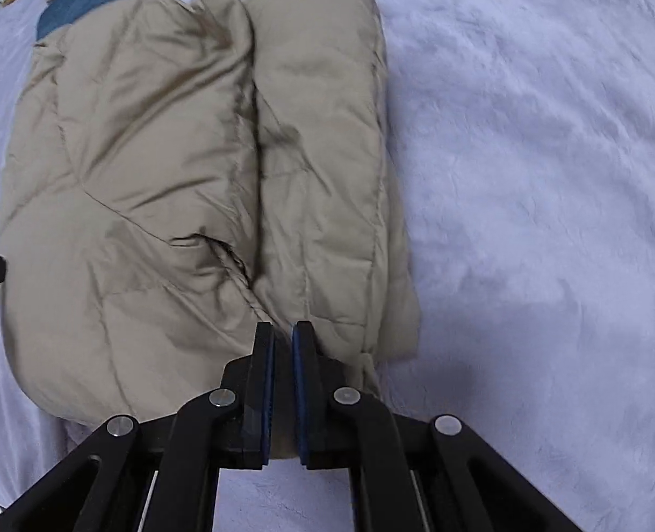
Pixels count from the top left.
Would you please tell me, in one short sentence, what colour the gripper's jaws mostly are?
The gripper's jaws are mostly black.
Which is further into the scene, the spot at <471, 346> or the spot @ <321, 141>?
spot at <471, 346>
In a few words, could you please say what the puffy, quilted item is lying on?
A pale lavender fabric surface
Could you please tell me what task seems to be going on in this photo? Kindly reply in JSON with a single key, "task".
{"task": "folding or handling a garment"}
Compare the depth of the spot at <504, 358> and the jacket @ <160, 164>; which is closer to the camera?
jacket @ <160, 164>
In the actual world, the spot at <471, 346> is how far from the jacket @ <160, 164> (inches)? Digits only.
6.0
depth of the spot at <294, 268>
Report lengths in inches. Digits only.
4.3
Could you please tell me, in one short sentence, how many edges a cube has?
A cube has twelve edges.
